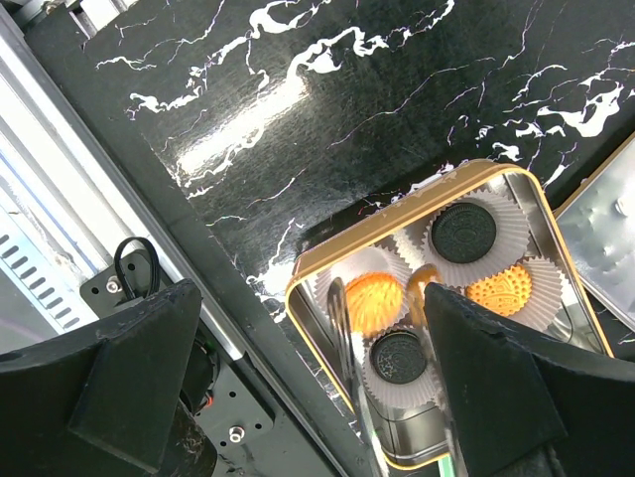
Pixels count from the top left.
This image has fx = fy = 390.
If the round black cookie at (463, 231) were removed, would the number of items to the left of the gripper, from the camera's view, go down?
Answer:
no
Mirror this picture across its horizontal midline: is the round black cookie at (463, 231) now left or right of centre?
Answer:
right
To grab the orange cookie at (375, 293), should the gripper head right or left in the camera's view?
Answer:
right
